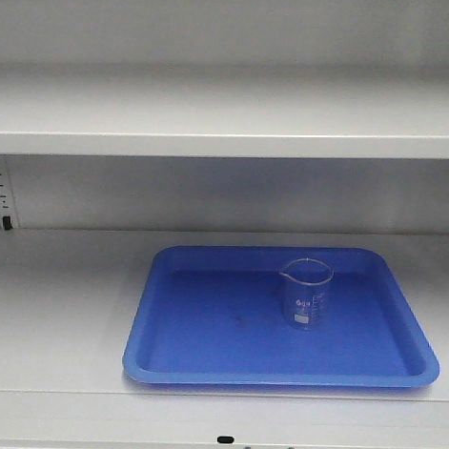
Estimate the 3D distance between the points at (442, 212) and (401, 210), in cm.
7.1
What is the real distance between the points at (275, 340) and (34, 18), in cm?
56.8
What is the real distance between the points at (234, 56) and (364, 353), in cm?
45.4
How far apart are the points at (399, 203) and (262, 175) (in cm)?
23.8
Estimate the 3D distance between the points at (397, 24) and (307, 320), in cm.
44.4
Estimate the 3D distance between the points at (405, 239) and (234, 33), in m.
0.431
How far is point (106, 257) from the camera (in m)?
0.728
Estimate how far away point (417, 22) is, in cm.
67.6
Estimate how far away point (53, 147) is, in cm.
38.3
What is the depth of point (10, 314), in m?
0.611
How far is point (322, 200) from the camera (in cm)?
79.5
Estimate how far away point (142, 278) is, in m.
0.682
